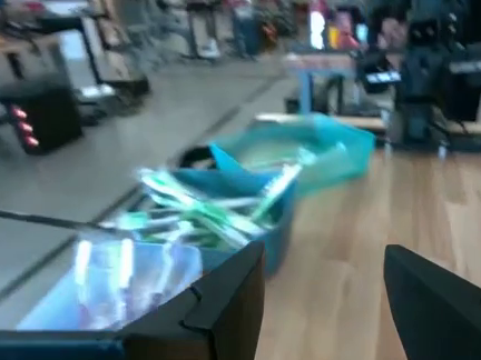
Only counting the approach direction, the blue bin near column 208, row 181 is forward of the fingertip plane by 41 cm.
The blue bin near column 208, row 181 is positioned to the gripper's left.
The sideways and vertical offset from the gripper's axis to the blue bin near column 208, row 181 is 14 cm left and 10 cm down.
